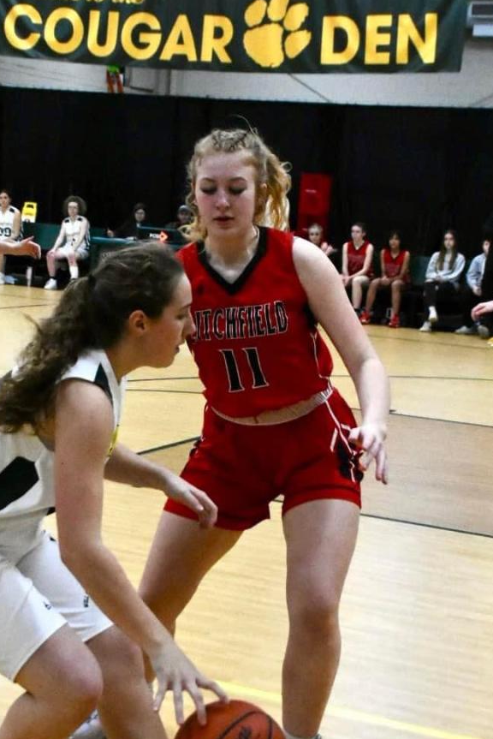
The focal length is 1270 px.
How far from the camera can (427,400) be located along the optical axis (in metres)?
10.2

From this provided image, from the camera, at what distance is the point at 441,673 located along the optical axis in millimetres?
4124

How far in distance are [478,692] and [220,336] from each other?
1.55 meters

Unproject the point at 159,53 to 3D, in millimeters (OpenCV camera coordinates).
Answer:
(-1176, -4272, 17207)

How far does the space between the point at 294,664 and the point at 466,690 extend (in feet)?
3.74

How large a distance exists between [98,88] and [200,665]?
71.0ft

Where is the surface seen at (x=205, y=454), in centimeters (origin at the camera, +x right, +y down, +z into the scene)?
(-11, 22, 330)

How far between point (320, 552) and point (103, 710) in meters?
0.65

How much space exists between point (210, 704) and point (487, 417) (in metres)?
7.28

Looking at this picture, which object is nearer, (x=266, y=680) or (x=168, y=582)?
(x=168, y=582)

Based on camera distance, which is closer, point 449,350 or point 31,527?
point 31,527

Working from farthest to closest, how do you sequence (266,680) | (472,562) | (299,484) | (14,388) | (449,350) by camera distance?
(449,350) → (472,562) → (266,680) → (299,484) → (14,388)

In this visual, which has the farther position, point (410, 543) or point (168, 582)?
point (410, 543)

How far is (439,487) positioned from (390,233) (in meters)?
12.6

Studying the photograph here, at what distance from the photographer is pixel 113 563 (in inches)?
95.8

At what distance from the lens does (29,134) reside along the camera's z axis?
20476 millimetres

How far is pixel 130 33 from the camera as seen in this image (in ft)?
56.5

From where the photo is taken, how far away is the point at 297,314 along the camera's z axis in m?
3.20

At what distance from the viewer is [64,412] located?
2439mm

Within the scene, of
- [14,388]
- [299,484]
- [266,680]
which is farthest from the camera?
[266,680]

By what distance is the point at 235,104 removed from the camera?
19856 millimetres

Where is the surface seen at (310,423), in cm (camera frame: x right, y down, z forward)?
(16, 14, 319)

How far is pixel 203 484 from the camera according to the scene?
325 centimetres
